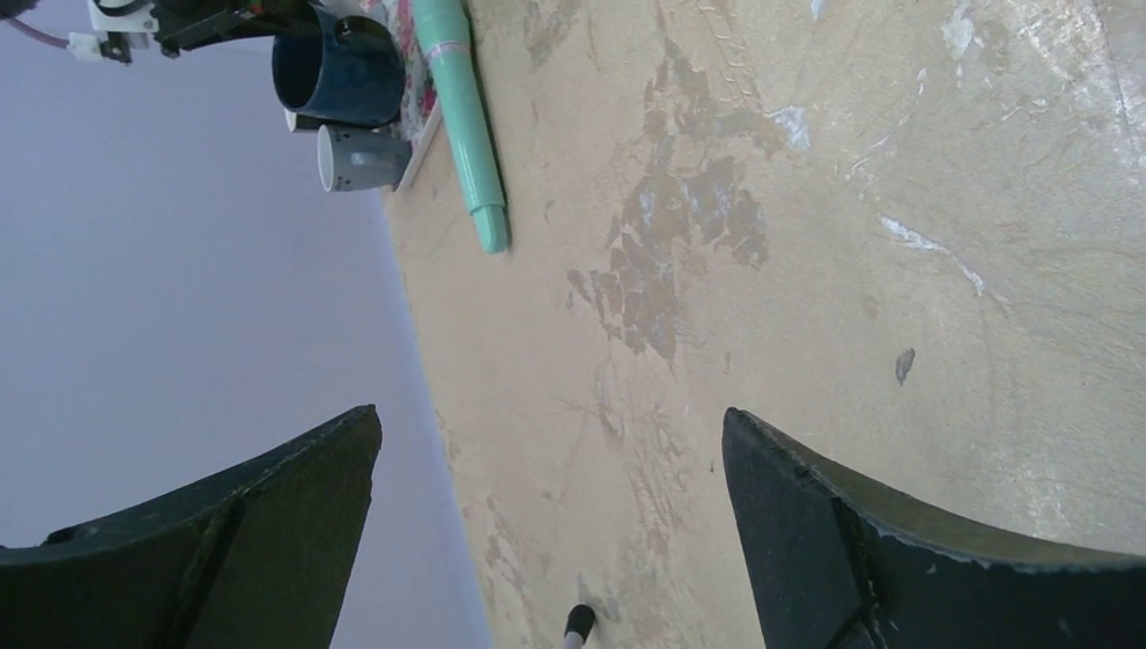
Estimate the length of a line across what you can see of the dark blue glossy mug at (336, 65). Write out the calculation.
Physical size ≈ 12.4 cm
Opposite edges: (273, 52), (404, 79)
Size in pixels = √((404 − 273)² + (79 − 52)²) = 134 px
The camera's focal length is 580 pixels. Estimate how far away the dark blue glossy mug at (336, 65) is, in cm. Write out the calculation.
Depth = focal length × physical size ÷ size in pixels = 580 × 12.4 ÷ 134 = 53.7 cm
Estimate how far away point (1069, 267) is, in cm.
17.8
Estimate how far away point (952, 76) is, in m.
0.199
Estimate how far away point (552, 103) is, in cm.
40.7
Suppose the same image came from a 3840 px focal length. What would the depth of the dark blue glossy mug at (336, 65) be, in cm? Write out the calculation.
Depth = focal length × physical size ÷ size in pixels = 3840 × 12.4 ÷ 134 = 355.3 cm
